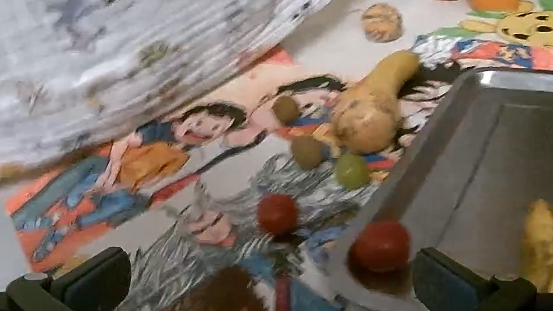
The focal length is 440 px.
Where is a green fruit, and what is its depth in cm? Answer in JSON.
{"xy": [352, 172], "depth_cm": 31.2}
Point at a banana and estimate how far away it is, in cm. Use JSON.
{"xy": [550, 259], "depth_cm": 17.8}
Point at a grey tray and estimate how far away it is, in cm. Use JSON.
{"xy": [507, 140], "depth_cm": 31.5}
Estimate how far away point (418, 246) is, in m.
0.253
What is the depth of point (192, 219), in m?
0.324
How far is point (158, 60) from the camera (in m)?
0.431
